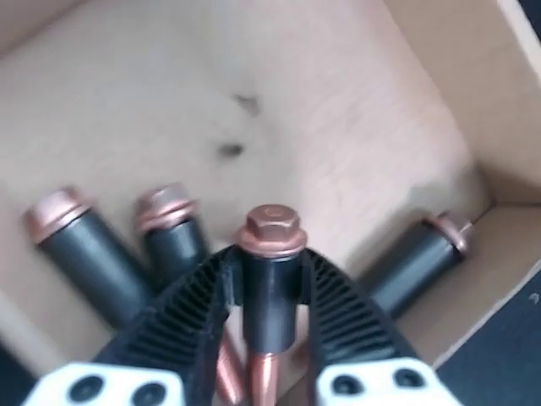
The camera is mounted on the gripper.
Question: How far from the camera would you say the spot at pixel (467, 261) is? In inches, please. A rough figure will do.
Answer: approximately 7 in

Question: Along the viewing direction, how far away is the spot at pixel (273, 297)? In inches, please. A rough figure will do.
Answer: approximately 5 in

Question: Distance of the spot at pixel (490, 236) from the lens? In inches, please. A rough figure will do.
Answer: approximately 7 in

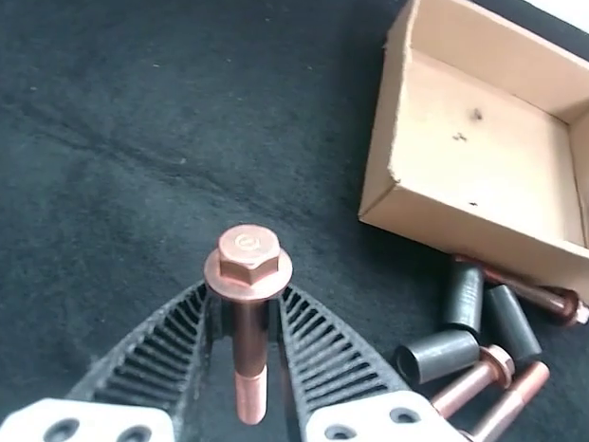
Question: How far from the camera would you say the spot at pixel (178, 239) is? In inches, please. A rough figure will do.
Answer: approximately 7 in

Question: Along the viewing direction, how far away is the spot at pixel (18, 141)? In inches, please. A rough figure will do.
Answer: approximately 7 in

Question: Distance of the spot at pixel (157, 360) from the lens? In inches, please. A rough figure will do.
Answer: approximately 4 in

